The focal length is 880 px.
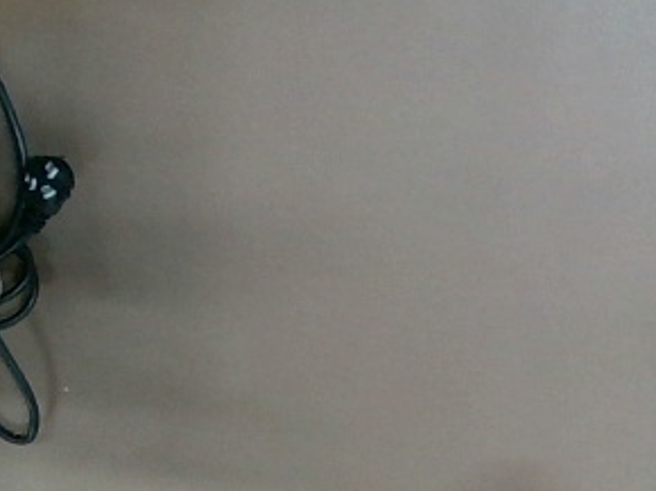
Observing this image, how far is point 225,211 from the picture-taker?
623 millimetres

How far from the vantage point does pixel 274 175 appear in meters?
0.61

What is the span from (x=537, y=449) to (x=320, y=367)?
0.17m

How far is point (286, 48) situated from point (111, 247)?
0.19m

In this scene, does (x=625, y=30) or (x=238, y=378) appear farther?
(x=238, y=378)

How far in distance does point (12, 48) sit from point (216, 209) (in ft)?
0.58

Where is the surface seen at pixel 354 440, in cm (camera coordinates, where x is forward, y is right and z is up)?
(66.1, 2.0, -14.4)

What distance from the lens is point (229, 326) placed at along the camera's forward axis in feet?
2.12

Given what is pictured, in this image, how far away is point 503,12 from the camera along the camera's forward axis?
565 mm

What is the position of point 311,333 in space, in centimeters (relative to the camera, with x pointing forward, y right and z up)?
(64.1, -1.1, -6.3)

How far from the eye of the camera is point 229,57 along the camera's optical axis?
1.943ft

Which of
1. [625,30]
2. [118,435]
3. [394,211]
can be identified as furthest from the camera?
[118,435]

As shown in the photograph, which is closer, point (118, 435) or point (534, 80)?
point (534, 80)

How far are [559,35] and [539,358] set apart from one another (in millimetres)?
229

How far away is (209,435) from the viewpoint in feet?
2.21

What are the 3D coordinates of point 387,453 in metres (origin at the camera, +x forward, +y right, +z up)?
(0.661, 0.046, -0.155)

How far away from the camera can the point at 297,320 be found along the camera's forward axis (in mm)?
640

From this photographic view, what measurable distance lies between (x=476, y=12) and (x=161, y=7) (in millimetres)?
210

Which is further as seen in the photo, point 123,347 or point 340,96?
point 123,347

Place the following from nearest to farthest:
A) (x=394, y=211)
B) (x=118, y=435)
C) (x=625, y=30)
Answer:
(x=625, y=30) < (x=394, y=211) < (x=118, y=435)

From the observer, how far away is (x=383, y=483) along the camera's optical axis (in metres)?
0.67

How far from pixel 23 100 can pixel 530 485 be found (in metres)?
0.46

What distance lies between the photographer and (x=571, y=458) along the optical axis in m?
0.65
